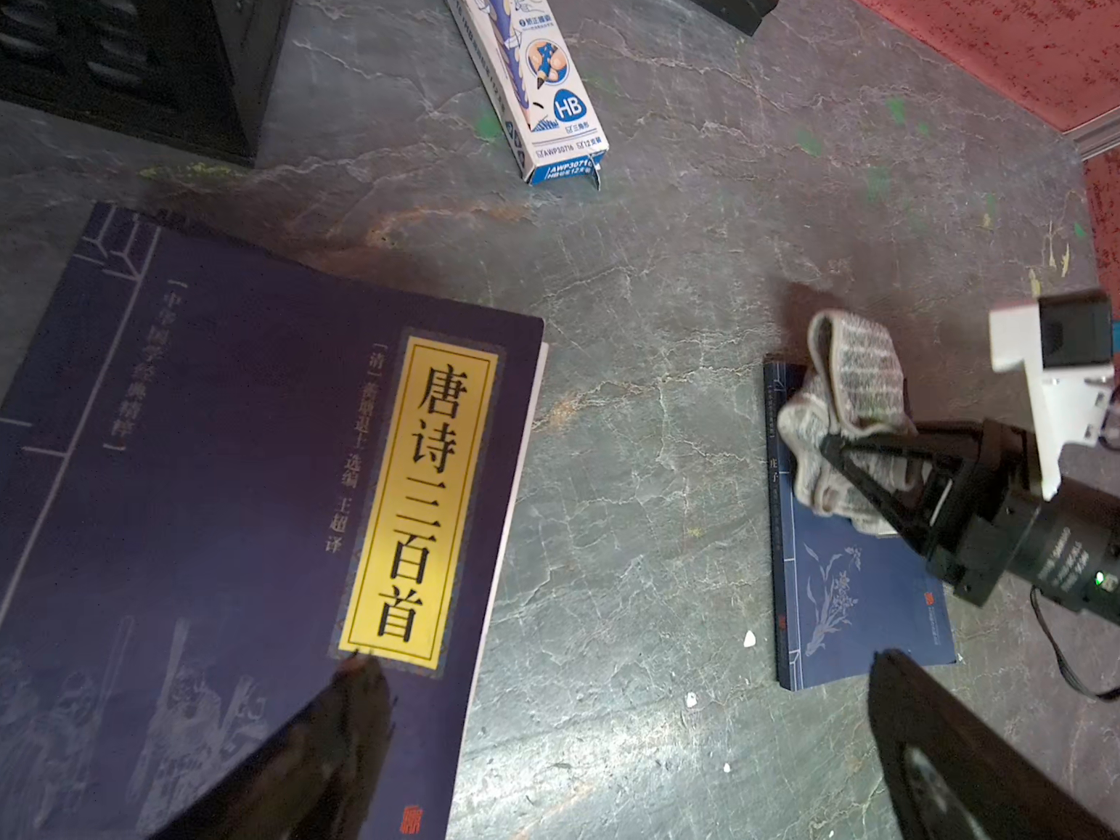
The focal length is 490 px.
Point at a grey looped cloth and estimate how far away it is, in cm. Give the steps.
Position in the image: (850, 399)
Edge pixels: (782, 407), (907, 432)
Apparent span = sqrt((907 - 782)**2 + (432 - 407)**2) = 127 px
Physical span ~ 7.5 cm
Distance = focal length * physical span / apparent span = 490 * 7.5 / 127 = 28.9 cm
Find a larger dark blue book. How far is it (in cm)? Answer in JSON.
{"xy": [236, 502], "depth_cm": 14.3}
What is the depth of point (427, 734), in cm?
14.7
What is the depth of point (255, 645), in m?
0.14
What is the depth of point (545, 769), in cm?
22.5
